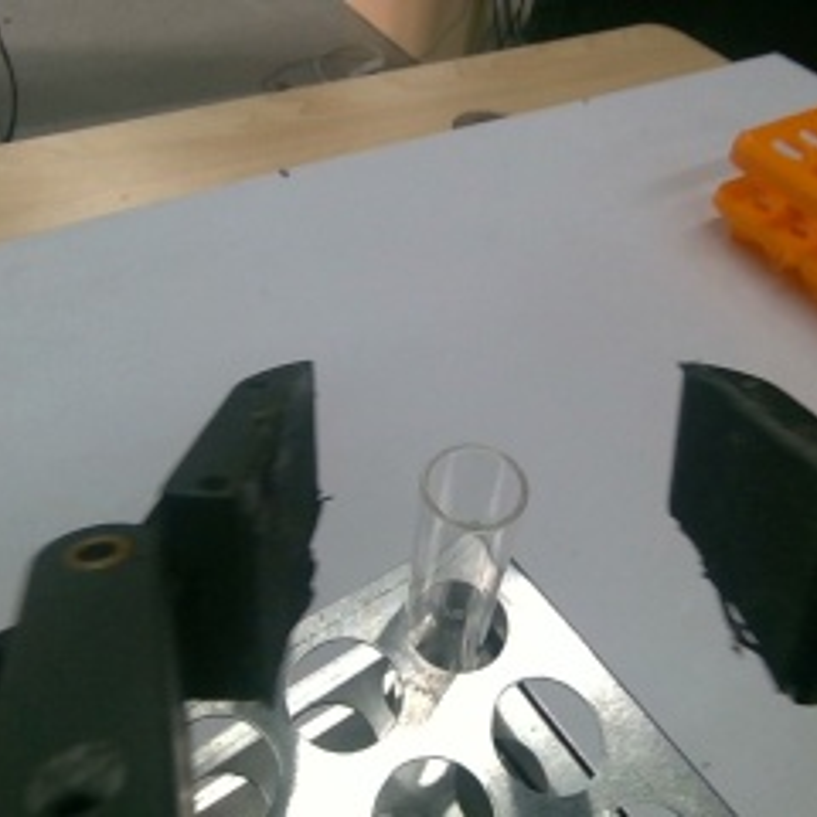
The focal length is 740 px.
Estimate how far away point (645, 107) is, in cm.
43.8
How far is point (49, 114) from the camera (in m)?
1.515
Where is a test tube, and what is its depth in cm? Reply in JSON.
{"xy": [474, 481], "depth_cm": 10.6}
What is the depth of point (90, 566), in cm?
6.8
